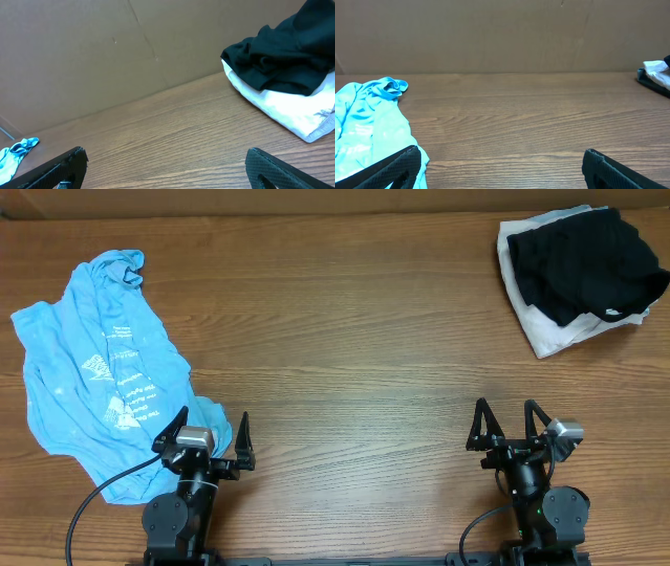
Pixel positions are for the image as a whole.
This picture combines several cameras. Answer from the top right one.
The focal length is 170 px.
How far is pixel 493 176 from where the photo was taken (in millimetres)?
269

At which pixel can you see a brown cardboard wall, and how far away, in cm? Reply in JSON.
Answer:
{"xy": [502, 32], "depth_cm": 54.8}

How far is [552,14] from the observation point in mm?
533

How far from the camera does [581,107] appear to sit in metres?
0.453

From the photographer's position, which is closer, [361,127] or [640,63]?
[361,127]

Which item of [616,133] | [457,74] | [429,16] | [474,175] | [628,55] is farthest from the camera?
[628,55]

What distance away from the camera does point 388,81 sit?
447 mm

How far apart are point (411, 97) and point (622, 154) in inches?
19.90

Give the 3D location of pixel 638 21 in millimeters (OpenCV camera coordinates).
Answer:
(471, -257, 584)

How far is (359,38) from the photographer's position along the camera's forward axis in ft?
1.693

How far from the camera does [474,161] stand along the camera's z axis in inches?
11.50

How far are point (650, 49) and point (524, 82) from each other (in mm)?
529

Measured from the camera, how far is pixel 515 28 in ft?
1.792

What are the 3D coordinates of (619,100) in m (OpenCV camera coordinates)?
(0.341, 0.016, 0.492)

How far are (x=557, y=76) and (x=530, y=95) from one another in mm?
189

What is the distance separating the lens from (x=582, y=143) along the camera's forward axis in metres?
0.339

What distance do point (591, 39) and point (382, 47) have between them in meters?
0.704

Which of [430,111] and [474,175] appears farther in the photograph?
[430,111]
